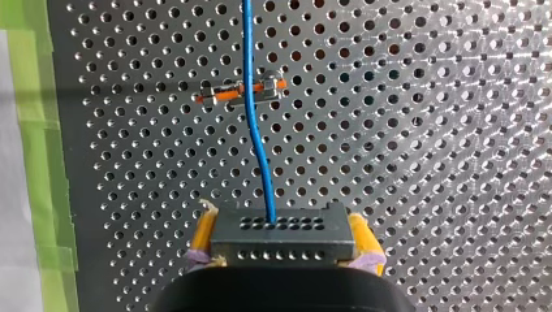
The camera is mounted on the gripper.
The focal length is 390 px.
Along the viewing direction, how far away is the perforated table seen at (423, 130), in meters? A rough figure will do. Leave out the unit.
0.33
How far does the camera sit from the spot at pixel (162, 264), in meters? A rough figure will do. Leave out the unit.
0.38
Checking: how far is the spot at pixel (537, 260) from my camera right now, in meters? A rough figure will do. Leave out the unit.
0.35
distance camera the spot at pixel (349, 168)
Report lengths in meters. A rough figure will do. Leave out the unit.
0.35
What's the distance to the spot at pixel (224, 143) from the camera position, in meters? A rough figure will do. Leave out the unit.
0.35
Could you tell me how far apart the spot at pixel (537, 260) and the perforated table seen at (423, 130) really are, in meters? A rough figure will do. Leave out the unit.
0.16
